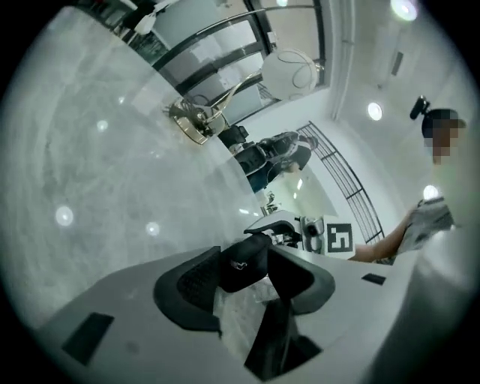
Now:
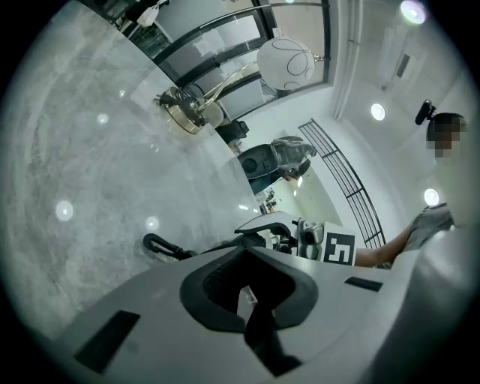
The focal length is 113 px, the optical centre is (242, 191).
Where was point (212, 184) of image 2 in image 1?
[220, 191]
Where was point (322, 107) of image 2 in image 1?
[319, 109]
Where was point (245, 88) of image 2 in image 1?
[244, 93]
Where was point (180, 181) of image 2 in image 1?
[194, 191]
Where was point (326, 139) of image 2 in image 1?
[325, 141]
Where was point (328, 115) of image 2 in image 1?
[326, 116]
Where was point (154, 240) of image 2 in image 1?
moved
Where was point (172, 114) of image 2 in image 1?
[181, 125]
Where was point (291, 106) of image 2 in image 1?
[289, 109]
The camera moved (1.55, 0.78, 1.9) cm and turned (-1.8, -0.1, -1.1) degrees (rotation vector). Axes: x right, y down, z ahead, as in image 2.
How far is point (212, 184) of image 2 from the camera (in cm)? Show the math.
Match in image 1: (220, 191)
Lens distortion: small
Without the rotation = (220, 191) rotated by (1.8, 0.1, 1.1) degrees = (220, 187)
Shift in x = 220 - 212 = 8 px, too small to triangulate
Depth by eye: about 26.6 cm
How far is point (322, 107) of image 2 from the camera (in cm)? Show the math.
Match in image 1: (319, 109)
Lens distortion: too large to triangulate
Depth by eye: about 299.0 cm
